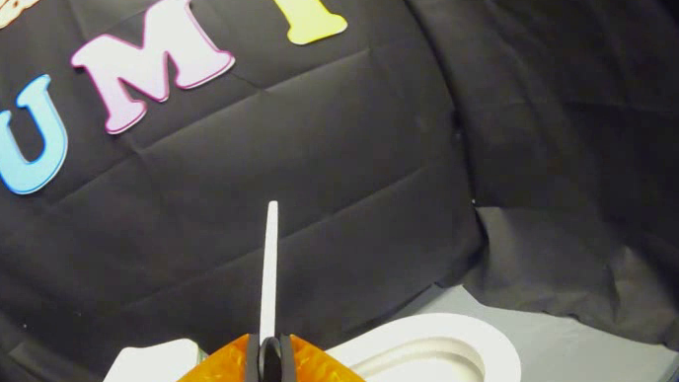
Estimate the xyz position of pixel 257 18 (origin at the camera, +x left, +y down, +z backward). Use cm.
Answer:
(17.6, -49.4, -67.6)

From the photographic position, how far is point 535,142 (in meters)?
0.754

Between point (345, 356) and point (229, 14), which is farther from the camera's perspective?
point (229, 14)

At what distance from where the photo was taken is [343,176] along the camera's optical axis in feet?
2.547

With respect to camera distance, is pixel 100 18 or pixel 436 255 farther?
pixel 436 255

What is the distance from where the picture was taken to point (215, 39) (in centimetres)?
65.1

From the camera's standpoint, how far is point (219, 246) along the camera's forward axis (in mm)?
710

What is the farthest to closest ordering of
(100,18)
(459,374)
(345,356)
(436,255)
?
(436,255) → (100,18) → (345,356) → (459,374)

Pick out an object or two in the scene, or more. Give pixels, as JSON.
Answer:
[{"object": "white toilet lid", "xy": [269, 268]}]

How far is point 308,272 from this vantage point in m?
0.790

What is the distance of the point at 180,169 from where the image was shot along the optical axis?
653mm

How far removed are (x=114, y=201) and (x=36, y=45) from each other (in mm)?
611

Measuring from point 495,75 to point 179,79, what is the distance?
0.793 metres

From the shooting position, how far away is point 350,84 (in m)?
0.756

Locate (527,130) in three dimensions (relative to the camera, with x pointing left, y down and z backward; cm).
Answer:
(-51.7, -18.9, -75.9)

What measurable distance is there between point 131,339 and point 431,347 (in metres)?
0.782

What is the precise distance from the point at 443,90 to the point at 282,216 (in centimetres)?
60.8

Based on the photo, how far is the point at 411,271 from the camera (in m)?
0.915
